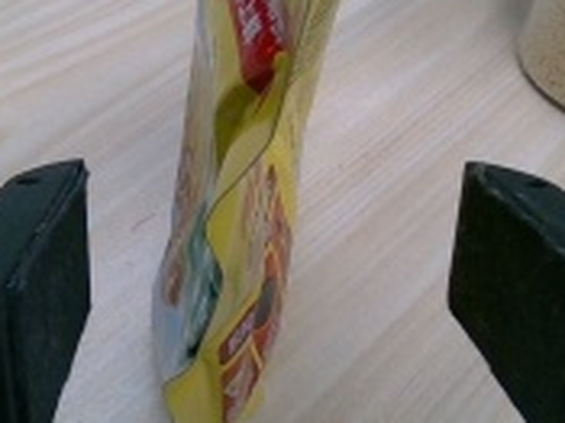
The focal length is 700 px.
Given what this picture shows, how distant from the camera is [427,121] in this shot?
25.4cm

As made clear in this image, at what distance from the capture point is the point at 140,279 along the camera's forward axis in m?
0.19

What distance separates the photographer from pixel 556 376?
0.09 meters

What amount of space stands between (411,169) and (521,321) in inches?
5.76

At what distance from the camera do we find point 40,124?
22.5 centimetres

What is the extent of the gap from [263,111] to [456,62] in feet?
0.72

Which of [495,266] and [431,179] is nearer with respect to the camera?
[495,266]

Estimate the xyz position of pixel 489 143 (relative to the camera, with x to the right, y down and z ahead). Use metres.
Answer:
(0.071, -0.024, 0.250)

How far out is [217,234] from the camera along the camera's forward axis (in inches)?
3.32

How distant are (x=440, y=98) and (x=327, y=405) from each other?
0.437 feet

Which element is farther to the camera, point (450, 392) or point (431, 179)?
point (431, 179)

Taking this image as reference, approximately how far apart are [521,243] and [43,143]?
16.9 centimetres

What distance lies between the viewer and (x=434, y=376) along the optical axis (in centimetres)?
18.6

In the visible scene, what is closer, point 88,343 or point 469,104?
point 88,343

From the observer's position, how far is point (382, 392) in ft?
0.59

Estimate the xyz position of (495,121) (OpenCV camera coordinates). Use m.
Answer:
(0.076, -0.032, 0.259)

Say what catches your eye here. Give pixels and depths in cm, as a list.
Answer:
- pouch (253, 72): 7.6 cm

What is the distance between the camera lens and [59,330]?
0.295 ft
